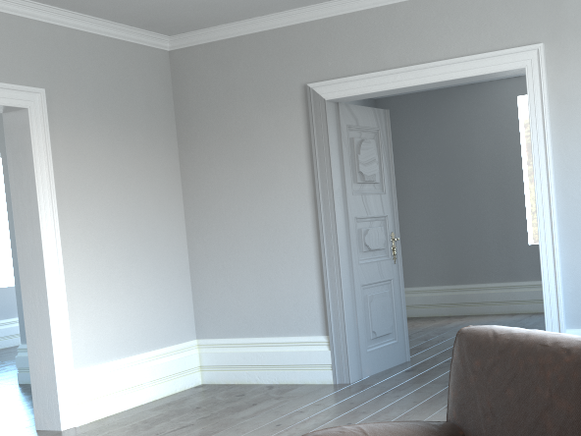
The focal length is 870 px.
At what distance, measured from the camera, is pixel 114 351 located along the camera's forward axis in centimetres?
614

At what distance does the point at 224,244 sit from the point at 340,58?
5.54ft

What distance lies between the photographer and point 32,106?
224 inches

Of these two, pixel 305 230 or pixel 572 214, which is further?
pixel 305 230

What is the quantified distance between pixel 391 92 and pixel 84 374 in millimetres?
2874

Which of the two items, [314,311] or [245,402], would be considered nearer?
[245,402]

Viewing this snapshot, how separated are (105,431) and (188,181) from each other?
2.25m

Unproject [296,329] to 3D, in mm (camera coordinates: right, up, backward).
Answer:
(49, -840, -6532)

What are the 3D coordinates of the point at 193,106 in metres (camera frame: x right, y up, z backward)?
(-0.75, 0.87, -6.93)

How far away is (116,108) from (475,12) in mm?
2619

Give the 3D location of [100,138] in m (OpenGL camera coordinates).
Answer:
(-1.33, 0.55, -6.23)

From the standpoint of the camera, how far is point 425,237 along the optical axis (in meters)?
10.3

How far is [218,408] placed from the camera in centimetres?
583

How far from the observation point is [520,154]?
9.68 meters

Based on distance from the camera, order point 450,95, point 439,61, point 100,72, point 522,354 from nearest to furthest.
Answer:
1. point 522,354
2. point 439,61
3. point 100,72
4. point 450,95

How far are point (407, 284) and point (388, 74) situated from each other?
187 inches

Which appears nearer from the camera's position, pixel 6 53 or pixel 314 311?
pixel 6 53

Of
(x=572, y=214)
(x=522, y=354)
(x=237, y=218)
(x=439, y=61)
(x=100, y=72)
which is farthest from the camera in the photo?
(x=237, y=218)

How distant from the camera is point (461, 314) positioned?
10.0m

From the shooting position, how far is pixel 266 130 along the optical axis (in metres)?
6.61

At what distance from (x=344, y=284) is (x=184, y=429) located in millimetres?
1696

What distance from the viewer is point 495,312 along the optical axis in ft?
32.2

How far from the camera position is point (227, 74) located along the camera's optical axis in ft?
22.2
